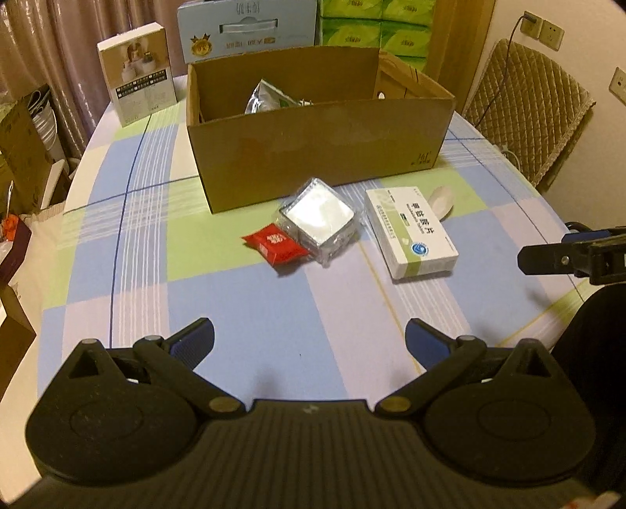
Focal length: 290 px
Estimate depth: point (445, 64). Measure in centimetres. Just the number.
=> 85.5
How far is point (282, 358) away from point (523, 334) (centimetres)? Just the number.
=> 27.3
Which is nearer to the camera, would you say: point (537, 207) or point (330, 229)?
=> point (330, 229)
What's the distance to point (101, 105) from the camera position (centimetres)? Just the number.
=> 112.6
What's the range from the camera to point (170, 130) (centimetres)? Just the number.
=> 46.6
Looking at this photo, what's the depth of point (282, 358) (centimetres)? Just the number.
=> 25.2
